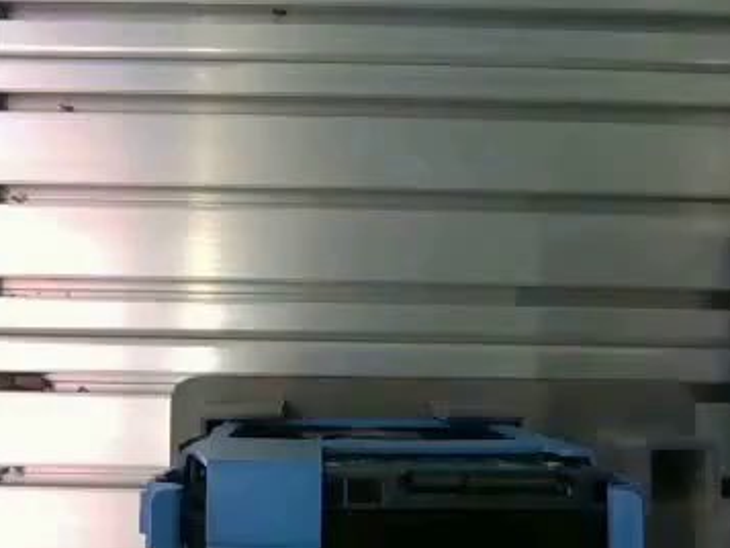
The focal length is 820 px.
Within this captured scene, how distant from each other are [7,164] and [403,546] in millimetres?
253

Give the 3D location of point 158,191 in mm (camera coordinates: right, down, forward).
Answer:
(-89, -35, 347)

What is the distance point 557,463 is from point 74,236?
229mm

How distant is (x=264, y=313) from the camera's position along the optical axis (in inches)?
13.52

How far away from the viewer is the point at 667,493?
1.014 feet

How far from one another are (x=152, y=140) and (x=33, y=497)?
16.0cm

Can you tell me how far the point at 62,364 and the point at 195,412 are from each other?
0.063 m

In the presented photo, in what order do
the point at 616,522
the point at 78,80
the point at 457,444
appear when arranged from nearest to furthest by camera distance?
the point at 616,522
the point at 457,444
the point at 78,80

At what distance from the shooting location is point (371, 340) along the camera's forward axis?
346 millimetres

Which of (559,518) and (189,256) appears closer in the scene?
(559,518)

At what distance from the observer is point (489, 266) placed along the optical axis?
0.351 m

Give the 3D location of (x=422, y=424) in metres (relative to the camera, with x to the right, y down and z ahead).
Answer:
(0.022, 0.059, 0.315)

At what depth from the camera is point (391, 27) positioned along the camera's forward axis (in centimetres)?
36.0

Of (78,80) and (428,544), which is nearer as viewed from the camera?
(428,544)

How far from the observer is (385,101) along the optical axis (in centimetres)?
35.8

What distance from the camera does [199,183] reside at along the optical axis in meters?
0.347

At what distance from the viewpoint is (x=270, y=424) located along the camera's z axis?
303 mm

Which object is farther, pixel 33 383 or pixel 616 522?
pixel 33 383

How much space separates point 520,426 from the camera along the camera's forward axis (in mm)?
328

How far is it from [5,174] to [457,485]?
252mm

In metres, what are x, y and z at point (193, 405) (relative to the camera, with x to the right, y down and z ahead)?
(-0.070, 0.054, 0.326)

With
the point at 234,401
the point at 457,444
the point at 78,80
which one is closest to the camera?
the point at 457,444

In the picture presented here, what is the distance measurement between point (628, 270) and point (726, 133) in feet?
0.243
